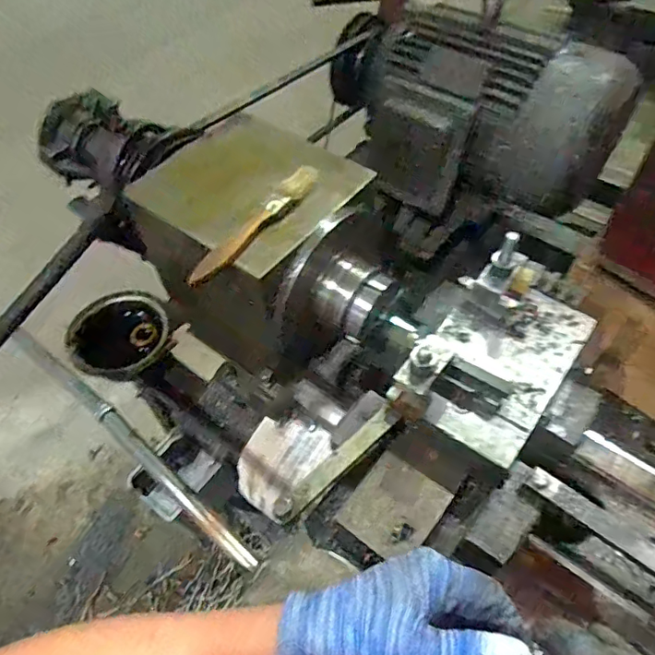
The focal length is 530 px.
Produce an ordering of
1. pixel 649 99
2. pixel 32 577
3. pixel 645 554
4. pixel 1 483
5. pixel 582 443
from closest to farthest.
pixel 645 554
pixel 582 443
pixel 649 99
pixel 32 577
pixel 1 483

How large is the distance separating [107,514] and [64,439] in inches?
15.15

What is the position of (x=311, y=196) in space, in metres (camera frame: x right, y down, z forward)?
(-0.014, -0.112, 0.454)

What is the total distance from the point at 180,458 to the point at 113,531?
0.824 metres

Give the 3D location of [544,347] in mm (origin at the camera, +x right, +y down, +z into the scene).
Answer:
(195, 18, 474)

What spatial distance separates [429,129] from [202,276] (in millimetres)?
389

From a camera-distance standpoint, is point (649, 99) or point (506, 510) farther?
point (649, 99)

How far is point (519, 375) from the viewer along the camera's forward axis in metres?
0.459

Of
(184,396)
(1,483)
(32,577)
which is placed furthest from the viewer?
(1,483)

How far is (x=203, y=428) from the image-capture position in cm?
69.5

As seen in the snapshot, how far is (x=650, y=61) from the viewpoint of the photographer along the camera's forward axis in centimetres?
105.7

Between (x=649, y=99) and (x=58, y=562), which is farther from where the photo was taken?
(x=58, y=562)

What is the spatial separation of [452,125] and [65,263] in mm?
471

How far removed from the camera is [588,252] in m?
0.571

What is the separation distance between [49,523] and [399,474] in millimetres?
1239

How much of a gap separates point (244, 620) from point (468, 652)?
0.130 meters

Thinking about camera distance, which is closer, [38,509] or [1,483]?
[38,509]

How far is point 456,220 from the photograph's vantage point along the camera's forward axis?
71.2 centimetres

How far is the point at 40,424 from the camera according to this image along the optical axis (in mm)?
1539

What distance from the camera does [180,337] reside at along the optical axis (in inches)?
28.53

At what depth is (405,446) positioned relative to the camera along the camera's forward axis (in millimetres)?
466

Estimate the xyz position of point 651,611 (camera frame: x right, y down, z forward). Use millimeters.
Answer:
(261, 228, 425)

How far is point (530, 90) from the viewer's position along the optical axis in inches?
23.54
